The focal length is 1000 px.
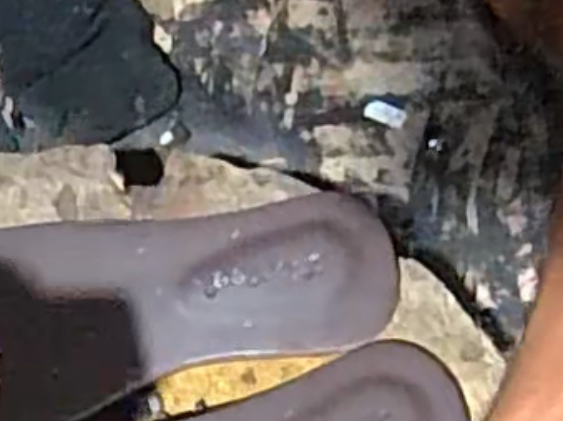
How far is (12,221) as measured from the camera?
18.67 inches

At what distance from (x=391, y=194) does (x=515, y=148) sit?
0.07m

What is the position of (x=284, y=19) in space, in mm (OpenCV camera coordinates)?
(2, -111, 581)

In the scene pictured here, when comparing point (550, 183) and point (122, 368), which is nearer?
point (122, 368)

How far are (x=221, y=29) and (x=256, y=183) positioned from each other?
0.14 metres

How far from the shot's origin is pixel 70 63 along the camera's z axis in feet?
1.88

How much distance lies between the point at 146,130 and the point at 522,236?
0.21 meters

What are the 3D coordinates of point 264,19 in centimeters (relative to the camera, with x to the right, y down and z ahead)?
(-1.0, -11.0, 57.8)

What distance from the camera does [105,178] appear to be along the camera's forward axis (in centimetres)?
47.7

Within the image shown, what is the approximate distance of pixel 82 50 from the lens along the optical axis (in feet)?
1.88

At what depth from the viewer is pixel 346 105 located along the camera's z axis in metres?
0.56

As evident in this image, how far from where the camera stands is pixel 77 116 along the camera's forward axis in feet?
1.85

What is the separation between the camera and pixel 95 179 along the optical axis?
476 millimetres

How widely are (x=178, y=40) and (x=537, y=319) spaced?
30.0 centimetres

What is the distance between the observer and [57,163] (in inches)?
18.75

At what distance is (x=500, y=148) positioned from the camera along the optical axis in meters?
0.55

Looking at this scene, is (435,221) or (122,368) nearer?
(122,368)

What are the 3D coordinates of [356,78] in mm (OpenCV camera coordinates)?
(43, -75, 571)

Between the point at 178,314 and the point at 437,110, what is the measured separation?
211 millimetres

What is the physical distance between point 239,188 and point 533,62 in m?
0.20

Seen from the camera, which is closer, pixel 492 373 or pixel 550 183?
pixel 492 373
